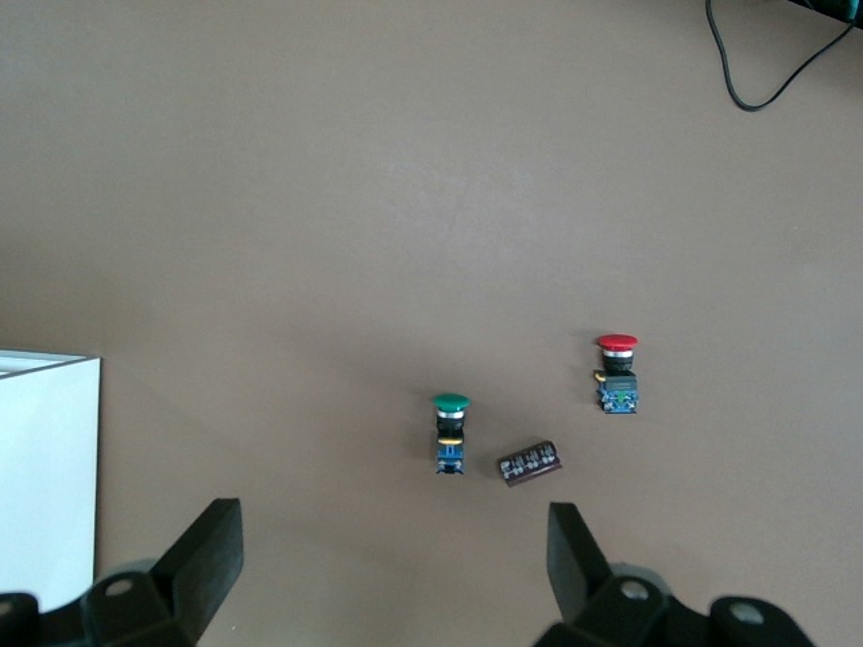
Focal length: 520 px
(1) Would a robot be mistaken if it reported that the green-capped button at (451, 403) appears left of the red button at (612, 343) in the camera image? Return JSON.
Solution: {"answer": "no"}
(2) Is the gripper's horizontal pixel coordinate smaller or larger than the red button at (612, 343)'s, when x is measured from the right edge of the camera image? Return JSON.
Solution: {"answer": "larger"}
